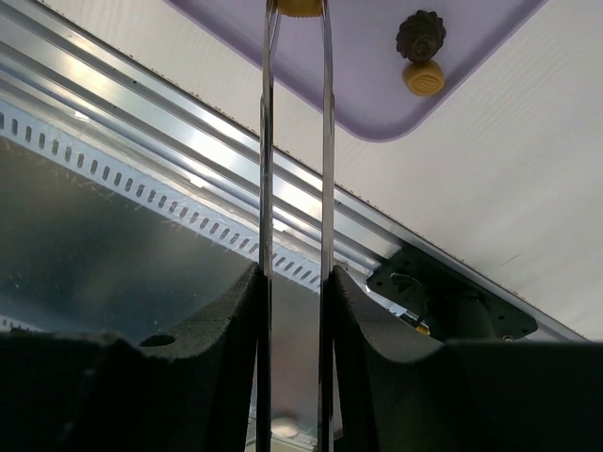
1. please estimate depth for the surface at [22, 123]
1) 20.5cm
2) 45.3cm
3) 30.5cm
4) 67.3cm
3) 30.5cm
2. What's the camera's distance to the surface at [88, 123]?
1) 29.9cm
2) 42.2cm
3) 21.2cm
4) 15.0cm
1) 29.9cm
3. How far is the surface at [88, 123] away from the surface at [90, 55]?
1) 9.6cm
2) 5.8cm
2) 5.8cm
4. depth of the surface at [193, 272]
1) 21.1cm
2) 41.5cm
2) 41.5cm
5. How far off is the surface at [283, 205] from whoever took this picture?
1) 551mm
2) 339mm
2) 339mm
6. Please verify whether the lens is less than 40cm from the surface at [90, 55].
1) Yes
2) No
1) Yes
